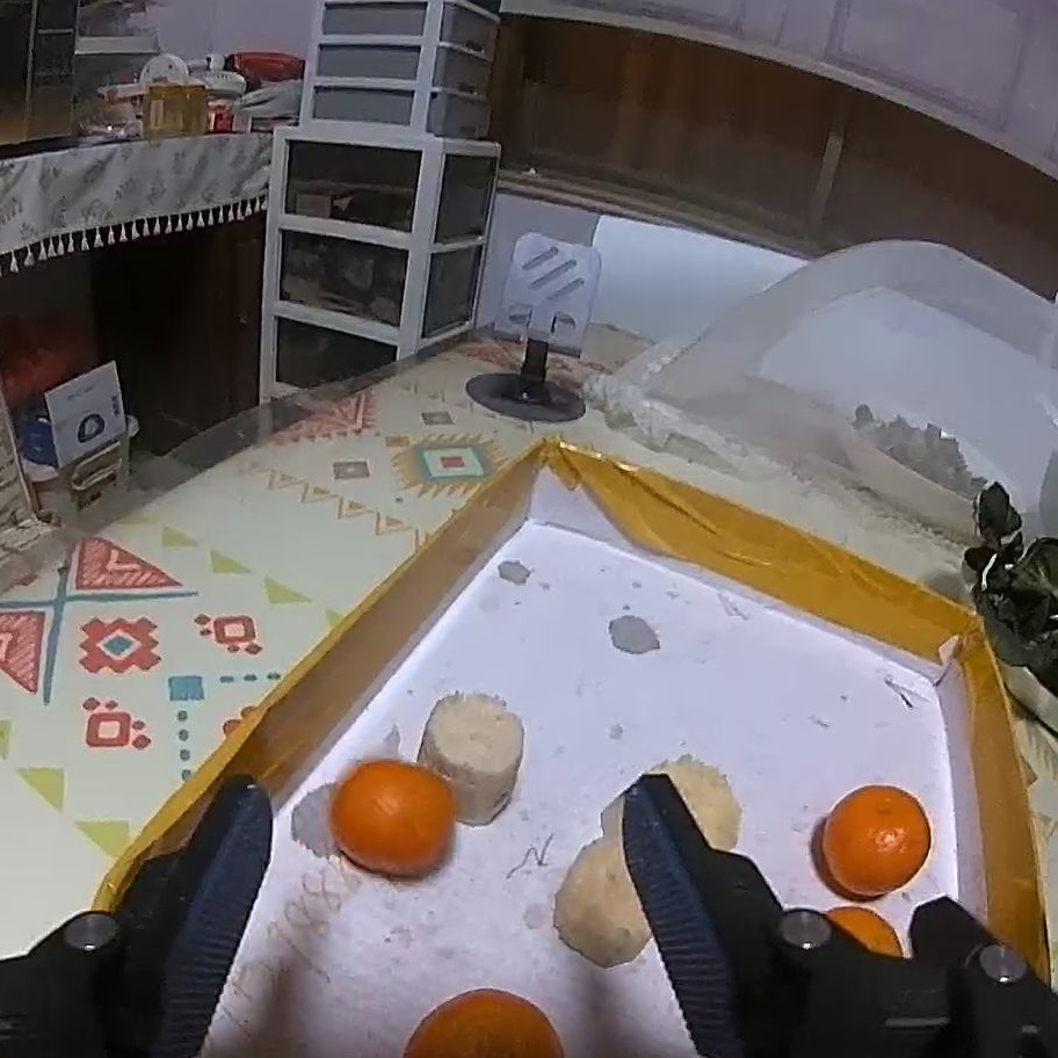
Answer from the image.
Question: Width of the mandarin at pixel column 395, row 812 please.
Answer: I'd estimate 3.2 cm.

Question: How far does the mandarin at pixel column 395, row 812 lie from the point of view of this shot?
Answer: That's 17.0 cm.

